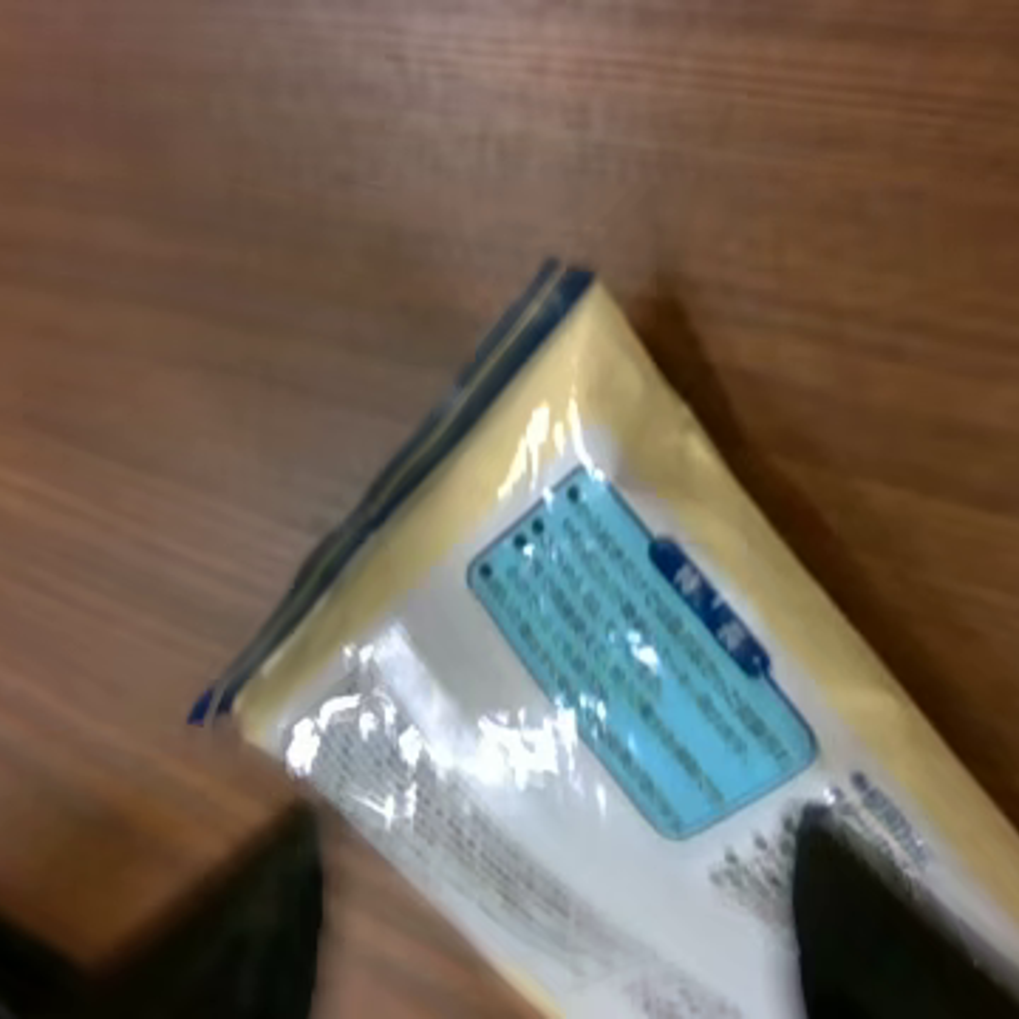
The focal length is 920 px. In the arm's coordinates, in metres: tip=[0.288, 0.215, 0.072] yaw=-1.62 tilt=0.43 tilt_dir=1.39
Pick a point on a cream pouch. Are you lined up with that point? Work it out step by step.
Cream pouch: at (556, 675)
Spot straight below the gripper: (698, 628)
Error right in the picture ≈ -0.023 m
Error up in the picture ≈ -0.013 m
Picture right, in the arm's axes = (cos(yaw), sin(yaw)) = (cos(-1.62), sin(-1.62)) = (-0.049, -0.999)
Picture up, in the arm's axes = (-sin(yaw), cos(yaw)) = (0.999, -0.049)
Move = error right * picture right + error up * picture up = -0.023 * (-0.049, -0.999) + (-0.013) * (0.999, -0.049) = (-0.012, 0.024) m
Goal = tip + move = (0.288, 0.215) + (-0.012, 0.024) = (0.276, 0.239) m
Distance to move = sqrt((-0.012)^2 + 0.024^2) = 0.027 m
Lined up (within 0.02 m)? 0.027 >= 0.02, so no
